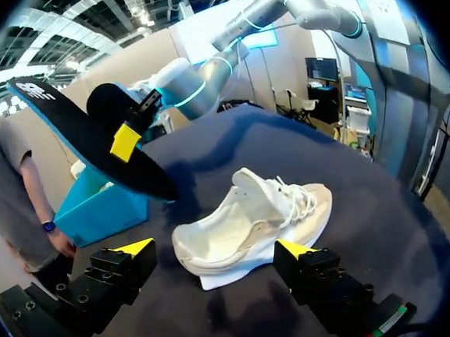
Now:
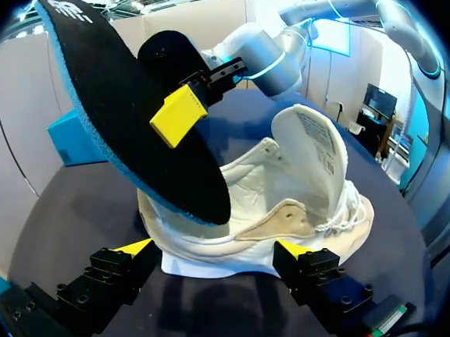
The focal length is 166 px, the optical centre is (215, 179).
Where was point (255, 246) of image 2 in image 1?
[250, 250]
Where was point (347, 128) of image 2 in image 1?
[302, 108]
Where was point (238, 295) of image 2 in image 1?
[258, 283]
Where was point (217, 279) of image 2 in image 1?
[241, 279]
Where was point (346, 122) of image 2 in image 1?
[299, 103]
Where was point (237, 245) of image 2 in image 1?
[241, 253]
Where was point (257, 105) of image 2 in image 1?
[216, 135]
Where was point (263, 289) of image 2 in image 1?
[273, 273]
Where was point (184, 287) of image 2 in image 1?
[223, 293]
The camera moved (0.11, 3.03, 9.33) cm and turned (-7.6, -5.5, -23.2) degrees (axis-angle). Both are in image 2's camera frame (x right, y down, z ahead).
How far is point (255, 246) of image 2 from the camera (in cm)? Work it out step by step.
Match in image 1: (250, 250)
Lens distortion: too large to triangulate
Depth by eye ≈ 11.2 cm
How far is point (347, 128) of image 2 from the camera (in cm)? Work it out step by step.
Match in image 1: (302, 108)
Lens distortion: too large to triangulate
Depth by eye ≈ 147.6 cm
